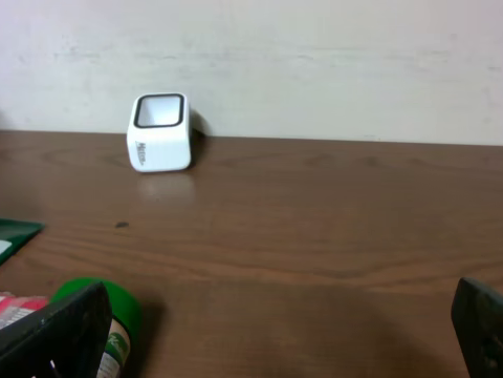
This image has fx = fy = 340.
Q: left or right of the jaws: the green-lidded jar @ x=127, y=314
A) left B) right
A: A
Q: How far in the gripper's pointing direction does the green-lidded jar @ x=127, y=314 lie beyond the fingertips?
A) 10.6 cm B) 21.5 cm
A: A
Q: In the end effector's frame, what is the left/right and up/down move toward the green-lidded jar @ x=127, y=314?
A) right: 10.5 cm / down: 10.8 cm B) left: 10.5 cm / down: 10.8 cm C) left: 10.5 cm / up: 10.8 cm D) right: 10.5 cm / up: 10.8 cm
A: B
